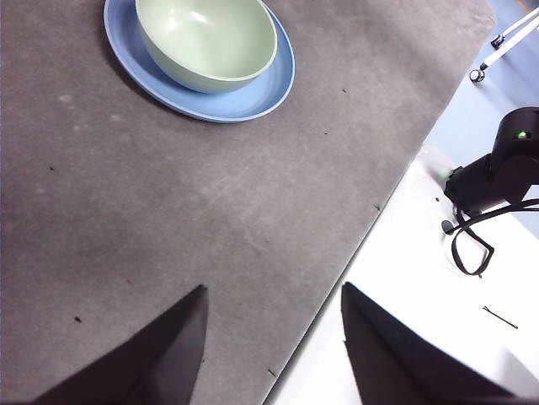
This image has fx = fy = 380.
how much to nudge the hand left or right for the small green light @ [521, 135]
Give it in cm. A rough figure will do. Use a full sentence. In the left-right direction, the small green light @ [521, 135] is displaced from the claw by 25 cm to the right.
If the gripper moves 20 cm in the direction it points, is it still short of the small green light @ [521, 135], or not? yes
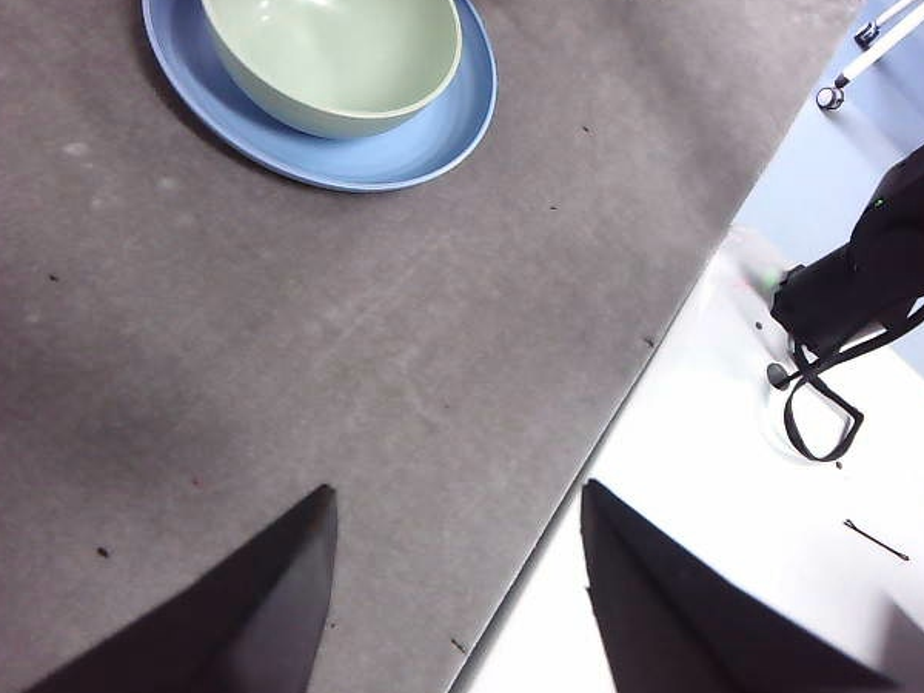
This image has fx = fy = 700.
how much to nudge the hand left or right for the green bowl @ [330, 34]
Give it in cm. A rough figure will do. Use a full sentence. In the left-right direction, the green bowl @ [330, 34] is displaced from the claw by 8 cm to the left.
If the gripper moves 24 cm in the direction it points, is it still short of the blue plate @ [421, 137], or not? yes
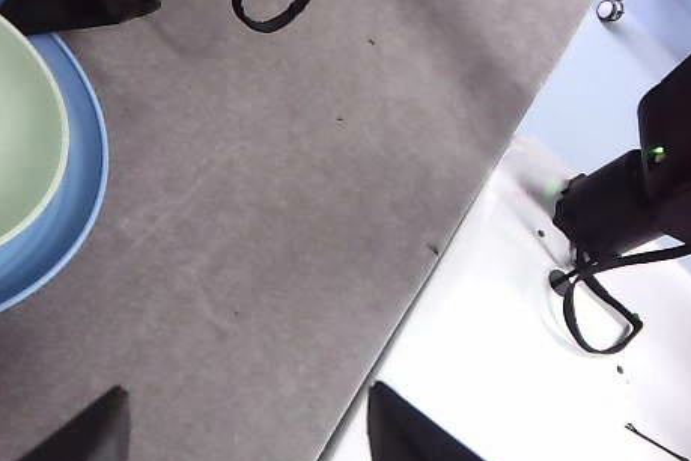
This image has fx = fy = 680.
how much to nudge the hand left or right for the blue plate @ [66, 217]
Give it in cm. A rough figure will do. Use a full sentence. In the left-right direction, the blue plate @ [66, 217] is displaced from the claw by 8 cm to the left.
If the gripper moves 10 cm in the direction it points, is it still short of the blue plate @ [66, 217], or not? yes
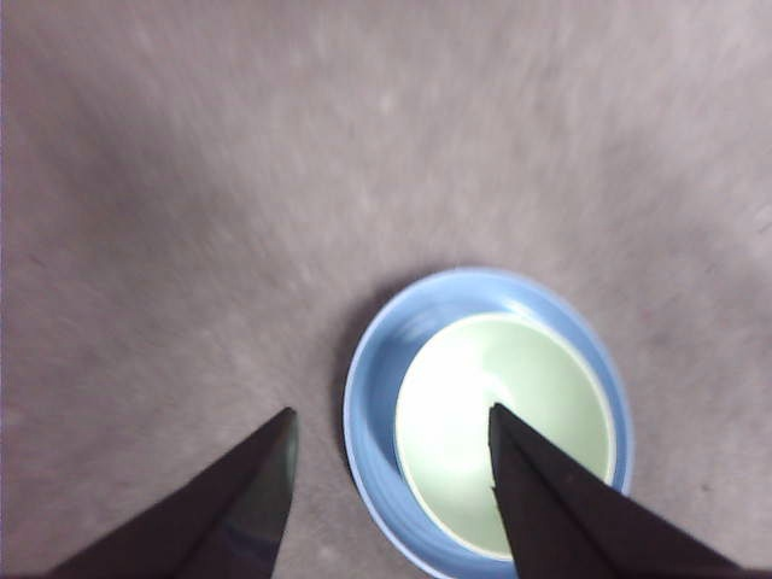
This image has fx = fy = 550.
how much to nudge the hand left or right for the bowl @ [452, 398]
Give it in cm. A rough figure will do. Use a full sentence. In the left-right direction, the bowl @ [452, 398] is displaced from the claw by 4 cm to the right.
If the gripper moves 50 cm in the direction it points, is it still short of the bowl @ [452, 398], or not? no
